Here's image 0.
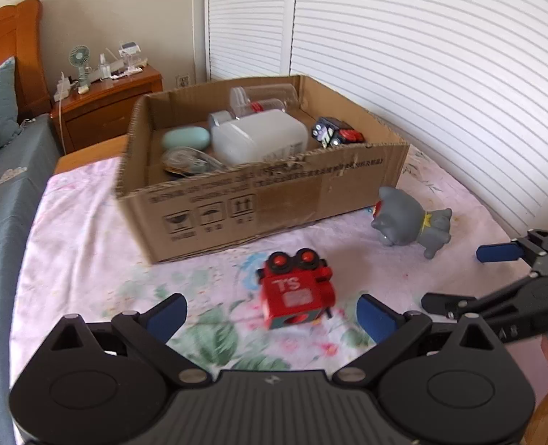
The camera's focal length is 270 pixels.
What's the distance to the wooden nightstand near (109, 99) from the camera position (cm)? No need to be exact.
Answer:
81
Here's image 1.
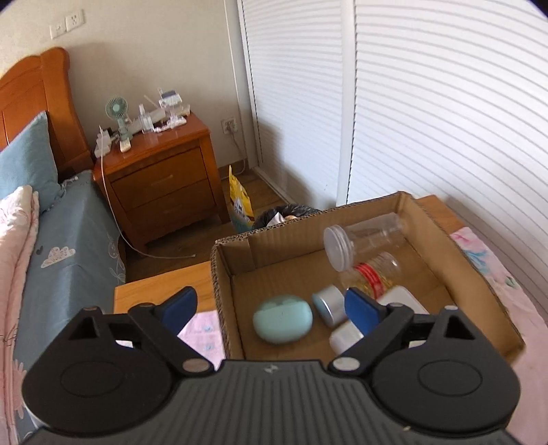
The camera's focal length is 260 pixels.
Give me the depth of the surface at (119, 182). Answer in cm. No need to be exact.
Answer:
82
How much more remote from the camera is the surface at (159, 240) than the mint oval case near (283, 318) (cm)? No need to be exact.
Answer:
90
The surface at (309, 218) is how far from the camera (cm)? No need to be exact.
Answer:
28
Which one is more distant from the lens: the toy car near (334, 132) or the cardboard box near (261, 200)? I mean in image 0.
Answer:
toy car
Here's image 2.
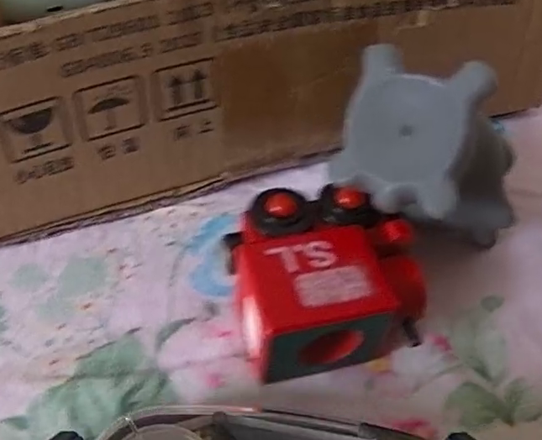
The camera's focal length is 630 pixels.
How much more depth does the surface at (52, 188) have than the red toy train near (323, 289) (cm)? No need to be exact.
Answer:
4
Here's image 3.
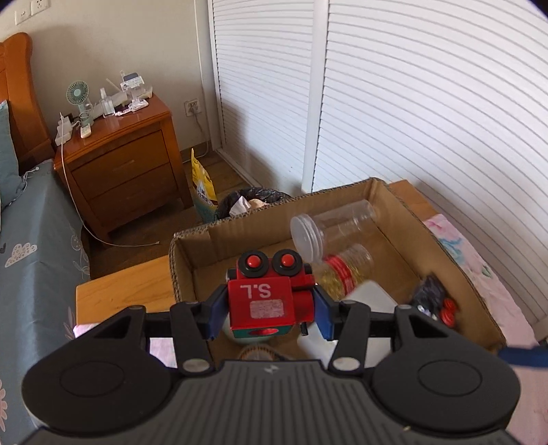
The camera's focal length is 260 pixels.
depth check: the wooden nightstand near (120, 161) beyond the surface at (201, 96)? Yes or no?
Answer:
no
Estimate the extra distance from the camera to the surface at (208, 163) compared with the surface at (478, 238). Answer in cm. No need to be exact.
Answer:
101
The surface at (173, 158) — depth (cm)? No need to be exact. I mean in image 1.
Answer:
88
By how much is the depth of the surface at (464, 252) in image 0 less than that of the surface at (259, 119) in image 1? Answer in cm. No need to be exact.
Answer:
102
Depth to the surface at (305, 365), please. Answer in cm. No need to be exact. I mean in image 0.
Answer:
16
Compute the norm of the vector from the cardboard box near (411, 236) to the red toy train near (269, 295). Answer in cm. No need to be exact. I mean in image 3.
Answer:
21
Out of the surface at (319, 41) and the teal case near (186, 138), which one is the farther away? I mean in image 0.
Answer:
surface at (319, 41)
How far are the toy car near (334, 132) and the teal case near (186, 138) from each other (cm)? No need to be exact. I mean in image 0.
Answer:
17
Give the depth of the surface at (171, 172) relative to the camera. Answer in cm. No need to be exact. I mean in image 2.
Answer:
21
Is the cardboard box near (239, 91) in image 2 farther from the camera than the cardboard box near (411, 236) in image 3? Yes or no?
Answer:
no
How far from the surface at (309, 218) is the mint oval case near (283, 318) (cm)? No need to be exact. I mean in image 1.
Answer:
11
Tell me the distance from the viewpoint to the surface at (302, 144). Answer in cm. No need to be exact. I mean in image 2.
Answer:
23
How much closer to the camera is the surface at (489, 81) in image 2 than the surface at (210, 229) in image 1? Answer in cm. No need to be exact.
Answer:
102
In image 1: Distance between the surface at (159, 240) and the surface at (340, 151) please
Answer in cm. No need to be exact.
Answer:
90
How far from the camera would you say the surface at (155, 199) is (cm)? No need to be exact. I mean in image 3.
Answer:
100
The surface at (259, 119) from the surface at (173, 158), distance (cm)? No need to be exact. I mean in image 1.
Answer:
58
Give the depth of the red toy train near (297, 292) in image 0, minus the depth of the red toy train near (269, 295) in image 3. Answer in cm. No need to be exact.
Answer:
4
